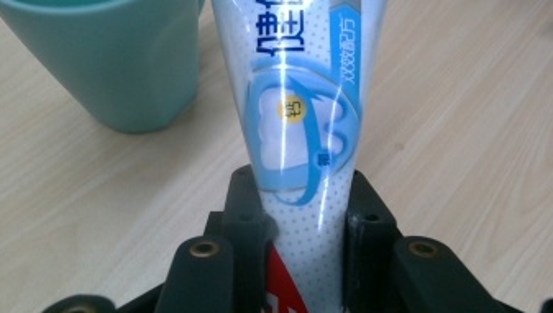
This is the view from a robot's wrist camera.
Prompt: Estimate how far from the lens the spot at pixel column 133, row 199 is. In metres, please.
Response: Its depth is about 0.197 meters.

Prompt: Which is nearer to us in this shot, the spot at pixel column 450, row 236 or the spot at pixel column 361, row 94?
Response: The spot at pixel column 361, row 94 sits closer.

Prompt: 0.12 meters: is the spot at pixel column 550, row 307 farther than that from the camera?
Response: No.

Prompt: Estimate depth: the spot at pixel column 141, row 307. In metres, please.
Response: The depth is 0.066 meters.

